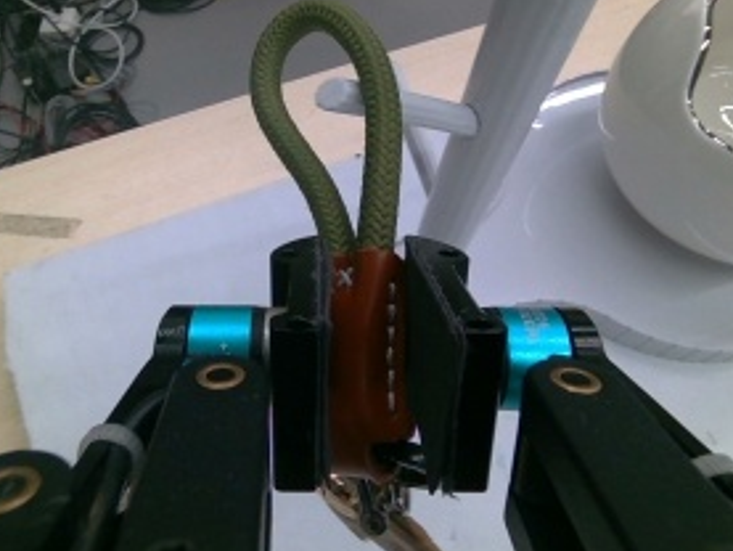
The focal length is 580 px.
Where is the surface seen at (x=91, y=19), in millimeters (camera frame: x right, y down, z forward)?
(-594, -552, 1168)

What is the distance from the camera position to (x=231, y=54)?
119.4 centimetres

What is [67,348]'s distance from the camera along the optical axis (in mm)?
253

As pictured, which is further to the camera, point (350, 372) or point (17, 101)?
point (17, 101)

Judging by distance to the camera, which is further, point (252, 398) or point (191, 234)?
point (191, 234)

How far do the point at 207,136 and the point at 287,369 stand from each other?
0.945 ft

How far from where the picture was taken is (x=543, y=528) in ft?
0.24

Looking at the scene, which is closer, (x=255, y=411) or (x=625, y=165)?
(x=255, y=411)

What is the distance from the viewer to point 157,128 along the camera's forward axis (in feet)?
1.10

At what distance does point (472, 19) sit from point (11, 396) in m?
1.27

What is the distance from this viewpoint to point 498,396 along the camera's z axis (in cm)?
7.9

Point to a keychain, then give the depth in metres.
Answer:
(369, 340), 0.091 metres

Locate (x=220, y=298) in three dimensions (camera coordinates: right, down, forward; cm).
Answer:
(-7.1, 1.1, 27.2)

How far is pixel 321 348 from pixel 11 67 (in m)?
1.31

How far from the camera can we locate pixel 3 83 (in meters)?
1.09

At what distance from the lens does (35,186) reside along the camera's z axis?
309 millimetres

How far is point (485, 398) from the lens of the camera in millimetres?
79

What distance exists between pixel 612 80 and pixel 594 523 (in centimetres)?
24.7
